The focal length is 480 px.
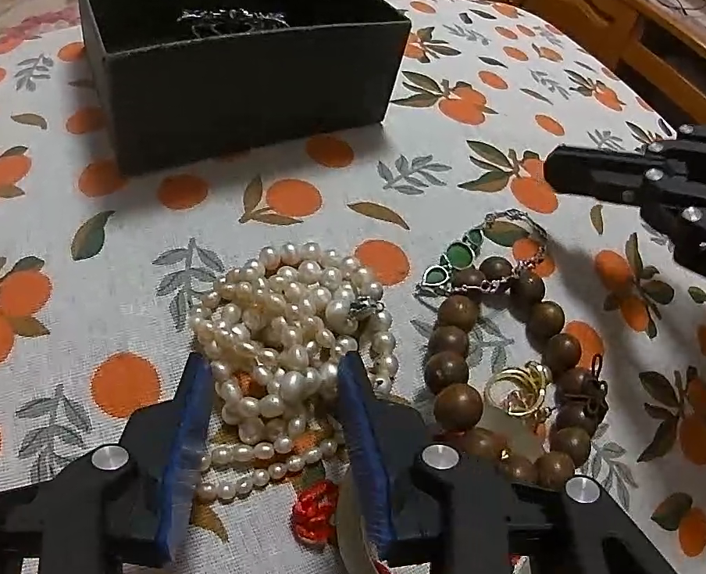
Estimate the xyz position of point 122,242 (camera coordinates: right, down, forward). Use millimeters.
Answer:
(-81, -15, 155)

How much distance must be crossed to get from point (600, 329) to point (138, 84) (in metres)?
0.201

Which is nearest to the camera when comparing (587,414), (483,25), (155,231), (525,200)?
(587,414)

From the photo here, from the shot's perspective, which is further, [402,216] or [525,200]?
[525,200]

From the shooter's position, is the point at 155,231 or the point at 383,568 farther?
the point at 155,231

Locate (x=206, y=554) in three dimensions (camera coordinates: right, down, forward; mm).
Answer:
(-35, 71, 109)

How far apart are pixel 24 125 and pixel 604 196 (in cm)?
25.6

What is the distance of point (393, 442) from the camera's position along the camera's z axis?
89mm

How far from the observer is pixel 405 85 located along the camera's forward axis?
254mm

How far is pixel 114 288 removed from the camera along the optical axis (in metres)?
0.145

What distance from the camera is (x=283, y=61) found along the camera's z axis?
0.540 feet

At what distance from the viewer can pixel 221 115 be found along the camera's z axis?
172 mm

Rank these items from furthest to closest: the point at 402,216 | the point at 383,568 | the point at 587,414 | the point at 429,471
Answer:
the point at 402,216 → the point at 587,414 → the point at 383,568 → the point at 429,471

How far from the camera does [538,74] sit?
311mm

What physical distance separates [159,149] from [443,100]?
16.1 cm

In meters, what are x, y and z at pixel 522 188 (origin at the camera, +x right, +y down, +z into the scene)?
(0.085, -0.047, 0.224)

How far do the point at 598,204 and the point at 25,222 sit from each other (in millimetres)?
271

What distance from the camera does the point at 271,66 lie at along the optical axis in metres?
0.164

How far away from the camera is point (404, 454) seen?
0.281ft

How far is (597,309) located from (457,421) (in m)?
0.105

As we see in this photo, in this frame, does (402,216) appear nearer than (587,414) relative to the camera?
No

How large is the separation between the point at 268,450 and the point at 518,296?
0.349 ft

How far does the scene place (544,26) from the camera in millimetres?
387
